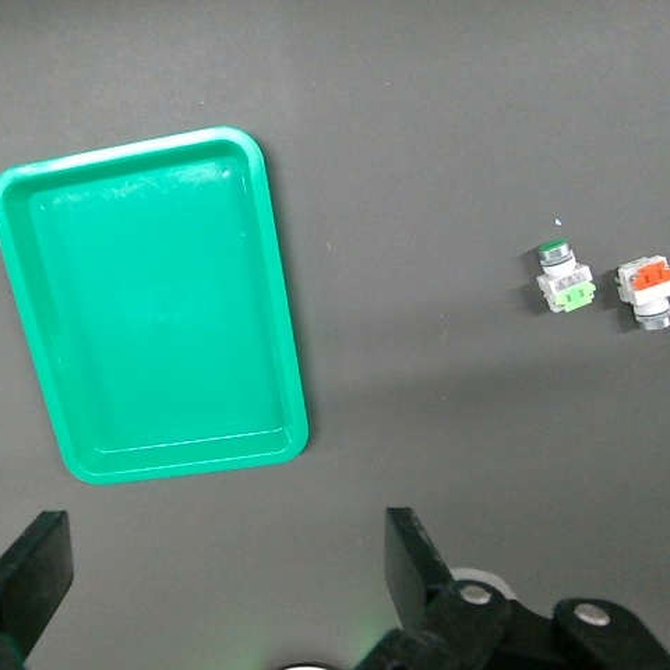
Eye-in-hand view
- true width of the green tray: 26.2 cm.
